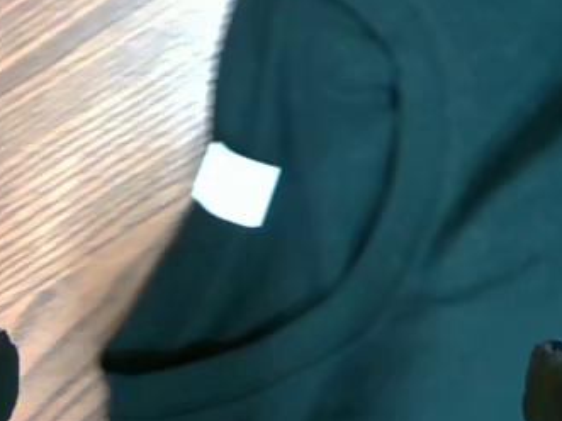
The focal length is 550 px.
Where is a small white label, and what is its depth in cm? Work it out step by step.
Location: (236, 180)
Endpoints: (199, 172), (269, 199)
Apparent size = √((269 − 199)² + (199 − 172)²) = 75 px
Actual size ≈ 3.3 cm
Depth = focal length × actual size / apparent size = 550 × 3.3 / 75 = 24.2 cm
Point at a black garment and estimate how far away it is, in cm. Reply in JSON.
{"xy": [517, 80], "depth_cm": 24.2}
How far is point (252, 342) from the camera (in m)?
0.239
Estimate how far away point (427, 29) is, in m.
0.242
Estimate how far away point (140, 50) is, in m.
0.243
